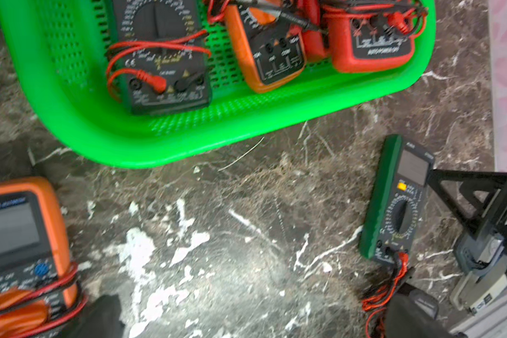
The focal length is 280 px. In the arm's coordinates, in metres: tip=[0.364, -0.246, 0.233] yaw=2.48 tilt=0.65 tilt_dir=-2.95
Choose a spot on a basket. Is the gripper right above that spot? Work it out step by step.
Basket: at (44, 44)
Where the gripper would land: (160, 205)
Offset right in the picture: about -0.081 m
Offset up in the picture: about 0.113 m
Picture right, in the arm's axes = (cos(yaw), sin(yaw)) = (cos(2.48), sin(2.48)) = (-0.789, 0.614)
Picture up, in the arm's axes = (-sin(yaw), cos(yaw)) = (-0.614, -0.789)
Move = offset right * picture right + offset up * picture up = -0.081 * (-0.789, 0.614) + 0.113 * (-0.614, -0.789) = (-0.005, -0.139) m
New position = tip + move = (0.364, -0.246) + (-0.005, -0.139) = (0.359, -0.385) m
Distance to move = sqrt((-0.005)^2 + (-0.139)^2) = 0.139 m
Lined up (within 0.02 m)? 0.139 >= 0.02, so no
